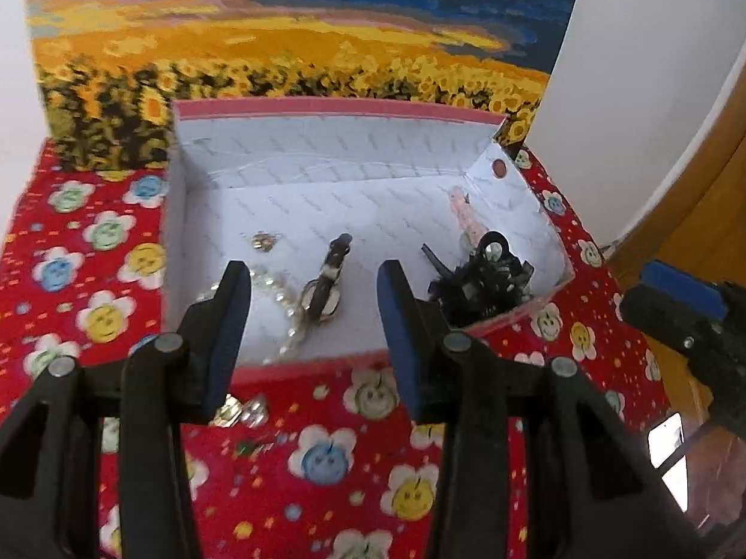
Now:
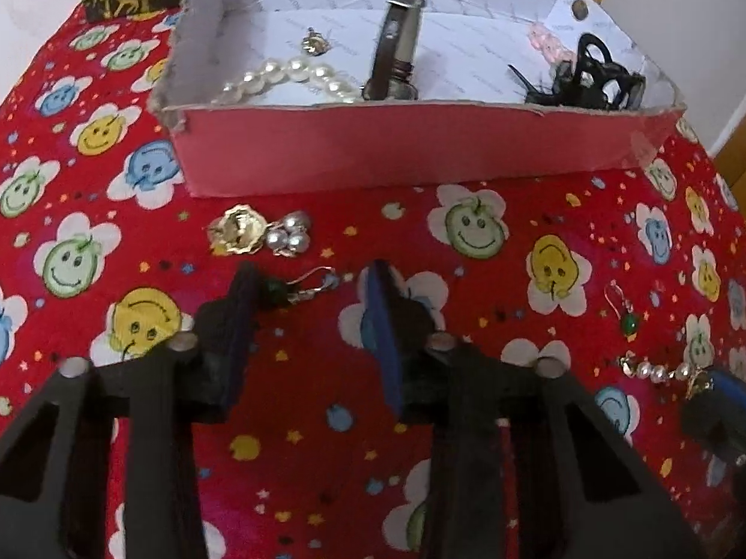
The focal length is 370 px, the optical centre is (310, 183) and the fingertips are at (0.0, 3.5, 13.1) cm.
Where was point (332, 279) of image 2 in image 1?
[282, 438]
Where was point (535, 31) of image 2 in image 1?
[453, 194]
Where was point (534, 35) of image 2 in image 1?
[452, 198]
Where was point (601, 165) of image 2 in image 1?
[488, 331]
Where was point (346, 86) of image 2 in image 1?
[289, 291]
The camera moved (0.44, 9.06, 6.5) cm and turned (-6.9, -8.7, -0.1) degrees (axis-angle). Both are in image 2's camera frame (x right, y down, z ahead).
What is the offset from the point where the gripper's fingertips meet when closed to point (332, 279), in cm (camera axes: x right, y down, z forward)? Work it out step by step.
Match in image 1: (282, 438)
Lens distortion: too large to triangulate
Depth: about 12.5 cm
Right of the camera: about 0.8 cm
Down from the camera: about 3.4 cm
From the fingertips = (right, down, depth) - fingertips = (0.8, 3.4, 12.5) - (0.0, 3.5, 13.1) = (0.8, -0.1, -0.6) cm
Between the fingers? yes
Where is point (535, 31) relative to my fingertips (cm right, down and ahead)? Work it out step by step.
Match in image 1: (453, 194)
Lens distortion: too large to triangulate
Depth: about 23.2 cm
Right of the camera: about 17.5 cm
Down from the camera: about -11.9 cm
From the fingertips = (right, down, depth) - fingertips = (17.5, -11.9, 23.2) - (0.0, 3.5, 13.1) = (17.5, -15.4, 10.1) cm
Between the fingers? no
